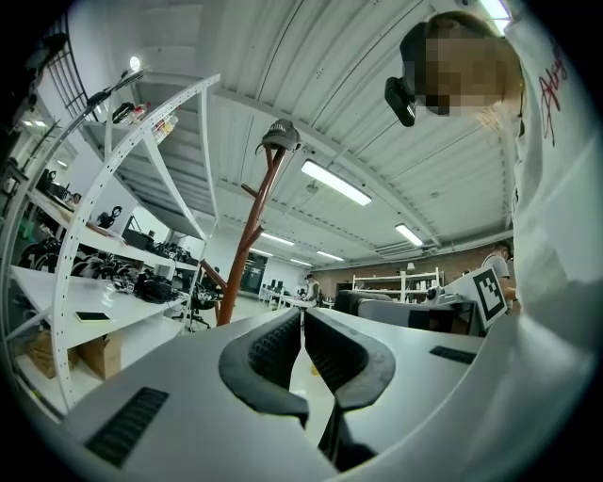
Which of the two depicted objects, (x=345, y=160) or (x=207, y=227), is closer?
(x=345, y=160)

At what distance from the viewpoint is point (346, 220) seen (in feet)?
11.283

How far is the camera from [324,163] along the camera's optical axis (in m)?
2.022

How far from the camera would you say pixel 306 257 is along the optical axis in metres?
5.131

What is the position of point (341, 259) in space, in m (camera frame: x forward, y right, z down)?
(5.094, 1.511, 0.724)

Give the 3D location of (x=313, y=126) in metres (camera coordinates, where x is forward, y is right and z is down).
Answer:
(1.512, 0.161, -1.429)

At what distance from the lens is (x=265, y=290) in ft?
15.471

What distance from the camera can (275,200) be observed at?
3.246 meters

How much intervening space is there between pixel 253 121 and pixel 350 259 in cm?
504.2

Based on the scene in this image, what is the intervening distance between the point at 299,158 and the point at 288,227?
2549 mm

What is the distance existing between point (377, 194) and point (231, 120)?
263.7 cm

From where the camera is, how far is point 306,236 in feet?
15.688

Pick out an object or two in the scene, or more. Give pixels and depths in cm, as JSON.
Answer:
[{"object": "grey cap", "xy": [280, 136], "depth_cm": 42.1}]

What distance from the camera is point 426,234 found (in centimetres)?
308.4

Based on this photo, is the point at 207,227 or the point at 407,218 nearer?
the point at 407,218

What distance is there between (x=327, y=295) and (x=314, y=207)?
3.766 meters

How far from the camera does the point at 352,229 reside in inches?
147.68

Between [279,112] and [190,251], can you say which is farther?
[190,251]
